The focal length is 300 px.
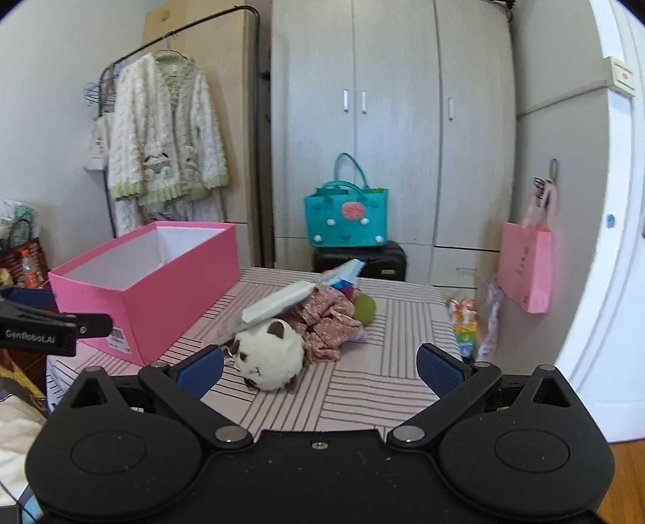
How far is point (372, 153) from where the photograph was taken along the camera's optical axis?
1.113 meters

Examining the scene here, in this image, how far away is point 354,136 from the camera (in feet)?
3.597

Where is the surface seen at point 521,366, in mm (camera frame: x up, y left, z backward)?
(-312, -733, -881)

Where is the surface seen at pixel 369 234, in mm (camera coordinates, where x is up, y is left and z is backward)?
(165, -184, -1073)

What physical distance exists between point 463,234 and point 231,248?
103.1cm

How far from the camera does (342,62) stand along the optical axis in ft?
3.192

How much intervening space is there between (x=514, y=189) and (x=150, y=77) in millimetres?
1548

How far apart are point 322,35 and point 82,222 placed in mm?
1470

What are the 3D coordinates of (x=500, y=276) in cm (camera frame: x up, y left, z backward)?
(1.6, -70.1, -101.3)

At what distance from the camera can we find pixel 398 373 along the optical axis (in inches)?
12.85

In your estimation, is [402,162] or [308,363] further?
[402,162]

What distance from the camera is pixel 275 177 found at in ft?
3.985

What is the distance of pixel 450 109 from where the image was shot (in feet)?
3.209

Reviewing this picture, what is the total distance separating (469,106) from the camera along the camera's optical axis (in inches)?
37.58

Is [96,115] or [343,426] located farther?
[96,115]

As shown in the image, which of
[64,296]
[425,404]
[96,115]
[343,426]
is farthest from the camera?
[96,115]

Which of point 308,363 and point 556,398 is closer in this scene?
point 556,398

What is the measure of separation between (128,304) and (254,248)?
125.2cm

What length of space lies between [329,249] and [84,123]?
1429 millimetres

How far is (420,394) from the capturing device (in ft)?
0.966

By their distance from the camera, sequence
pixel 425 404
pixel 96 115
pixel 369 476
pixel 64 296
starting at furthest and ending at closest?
1. pixel 96 115
2. pixel 64 296
3. pixel 425 404
4. pixel 369 476

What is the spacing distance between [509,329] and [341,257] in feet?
2.424

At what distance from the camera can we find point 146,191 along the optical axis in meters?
0.958
